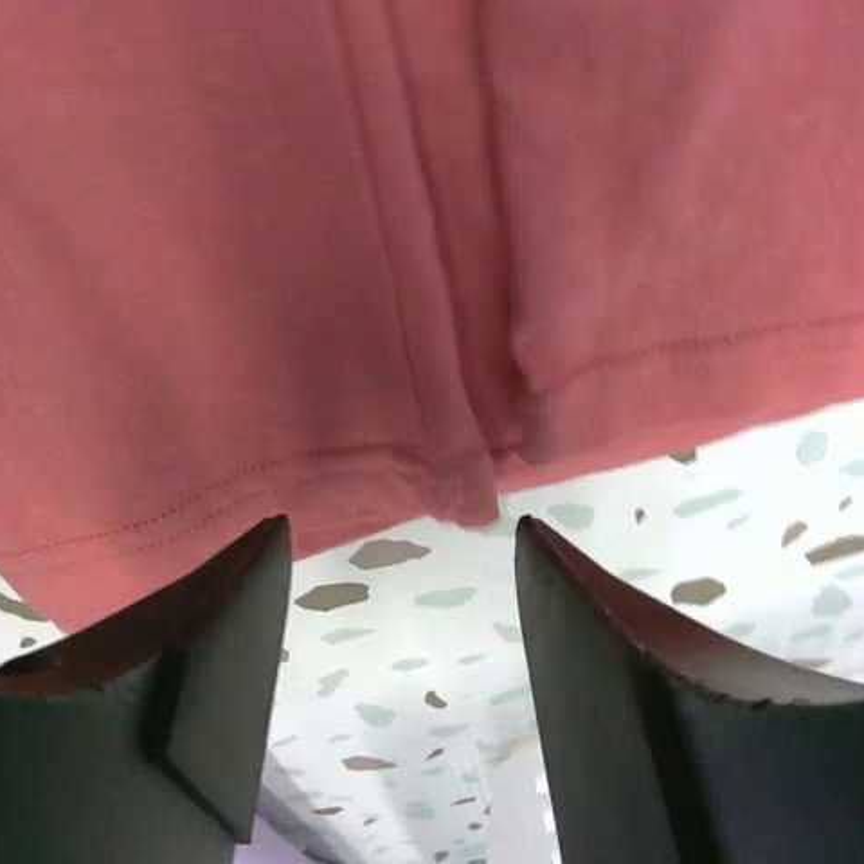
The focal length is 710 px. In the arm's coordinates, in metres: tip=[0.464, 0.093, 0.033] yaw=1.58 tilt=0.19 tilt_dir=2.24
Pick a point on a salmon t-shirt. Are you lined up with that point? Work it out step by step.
Salmon t-shirt: pixel (179, 270)
Spot straight below the gripper: (388, 466)
Gap right in the picture ~ -0.036 m
Gap up in the picture ~ 0.053 m
Picture right, in the arm's axes = (cos(yaw), sin(yaw)) = (cos(1.58), sin(1.58)) = (-0.009, 1.000)
Picture up, in the arm's axes = (-sin(yaw), cos(yaw)) = (-1.000, -0.009)
Move = gap right * picture right + gap up * picture up = -0.036 * (-0.009, 1.000) + 0.053 * (-1.000, -0.009) = (-0.053, -0.036) m
Target = tip + move = (0.464, 0.093) + (-0.053, -0.036) = (0.411, 0.057) m
Distance to move = sqrt((-0.053)**2 + (-0.036)**2) = 0.064 m
Lined up (within 0.02 m)? 0.064 >= 0.02, so no
